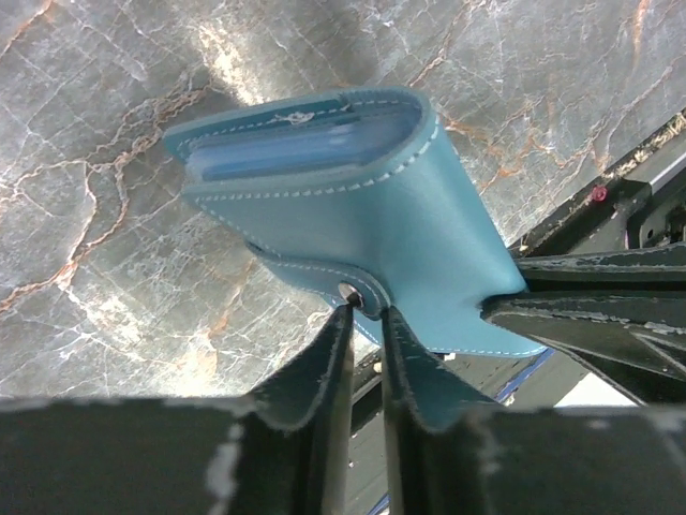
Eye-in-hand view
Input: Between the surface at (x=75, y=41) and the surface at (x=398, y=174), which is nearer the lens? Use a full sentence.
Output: Between the surface at (x=398, y=174) and the surface at (x=75, y=41), the one that comes first in depth is the surface at (x=398, y=174).
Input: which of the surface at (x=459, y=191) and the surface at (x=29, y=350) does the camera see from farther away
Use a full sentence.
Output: Of the surface at (x=459, y=191) and the surface at (x=29, y=350), the one farther from the camera is the surface at (x=29, y=350).
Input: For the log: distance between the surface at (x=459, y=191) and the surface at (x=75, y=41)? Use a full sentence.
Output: The segment joining the surface at (x=459, y=191) and the surface at (x=75, y=41) has a length of 113 millimeters.
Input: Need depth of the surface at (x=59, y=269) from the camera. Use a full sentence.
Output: Seen from the camera, the surface at (x=59, y=269) lies at a depth of 149 millimeters.
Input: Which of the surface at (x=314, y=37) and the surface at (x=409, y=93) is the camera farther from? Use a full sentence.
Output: Comparing how far the surface at (x=314, y=37) and the surface at (x=409, y=93) are from the camera, the farther is the surface at (x=314, y=37).
